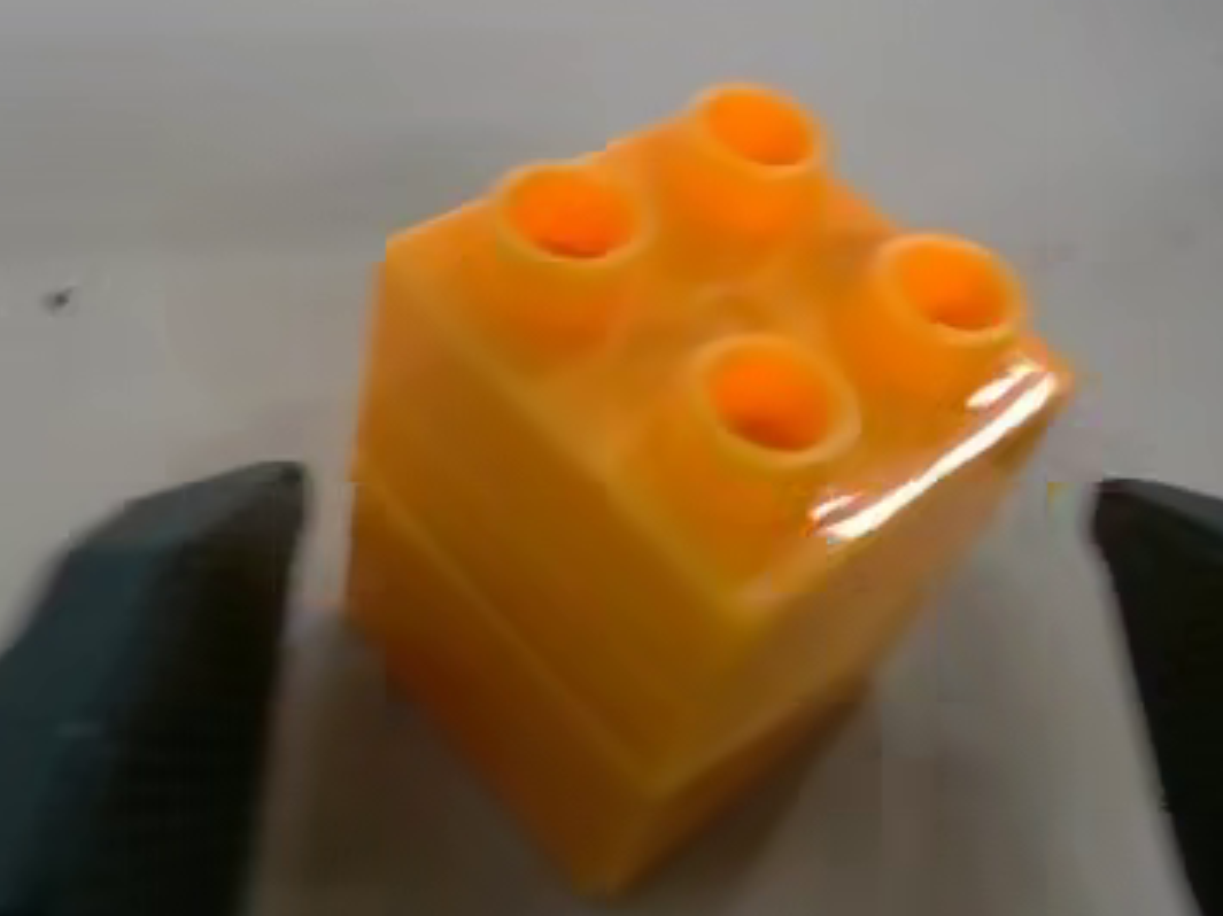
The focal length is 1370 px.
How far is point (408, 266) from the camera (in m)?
0.081
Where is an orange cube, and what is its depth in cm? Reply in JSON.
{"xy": [694, 411], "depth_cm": 7.2}
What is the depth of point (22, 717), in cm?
6.5
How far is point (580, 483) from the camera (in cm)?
7.6
